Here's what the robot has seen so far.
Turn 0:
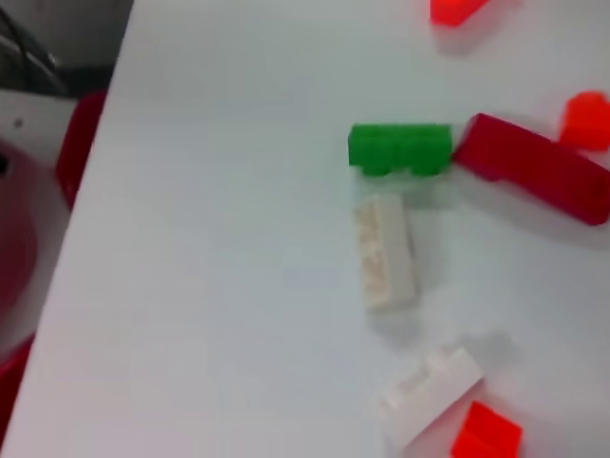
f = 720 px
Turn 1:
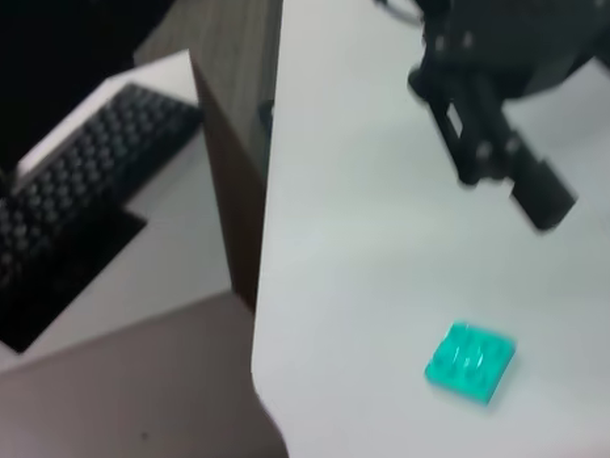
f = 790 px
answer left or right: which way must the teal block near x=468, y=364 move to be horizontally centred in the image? Left
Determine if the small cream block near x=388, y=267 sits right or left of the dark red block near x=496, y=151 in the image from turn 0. Left
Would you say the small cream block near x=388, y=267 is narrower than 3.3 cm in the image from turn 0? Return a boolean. True
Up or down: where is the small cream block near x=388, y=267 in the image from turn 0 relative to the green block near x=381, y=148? Down
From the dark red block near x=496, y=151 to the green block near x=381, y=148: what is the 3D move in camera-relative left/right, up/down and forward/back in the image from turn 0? Left 3.4 cm / up 0.1 cm / back 0.1 cm
